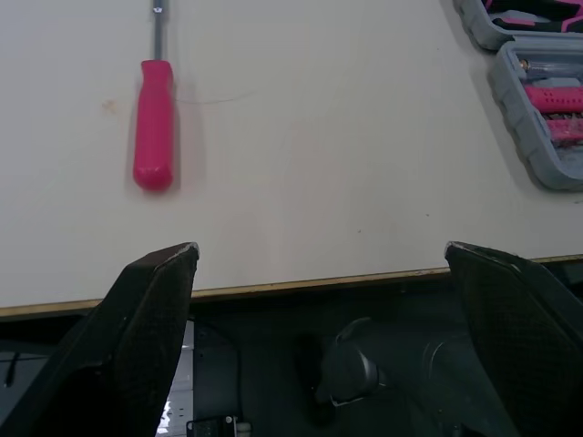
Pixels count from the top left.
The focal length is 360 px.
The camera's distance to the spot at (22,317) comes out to 17.2 centimeters.
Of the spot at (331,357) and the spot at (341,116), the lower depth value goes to the spot at (341,116).
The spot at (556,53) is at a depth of 26.8 centimeters.
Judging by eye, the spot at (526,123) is 23.9 centimeters from the camera.
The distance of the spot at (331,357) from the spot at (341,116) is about 45.2 centimeters.
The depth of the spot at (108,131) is 21.0 centimeters.
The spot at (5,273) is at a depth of 17.5 centimeters.
